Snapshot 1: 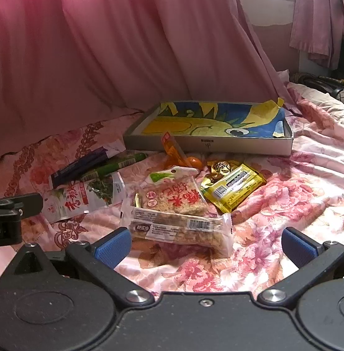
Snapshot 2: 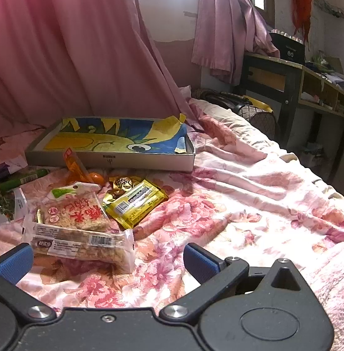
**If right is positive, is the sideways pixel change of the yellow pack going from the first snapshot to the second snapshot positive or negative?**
negative

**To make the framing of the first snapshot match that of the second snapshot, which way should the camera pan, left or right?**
right

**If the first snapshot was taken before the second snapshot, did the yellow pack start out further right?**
yes

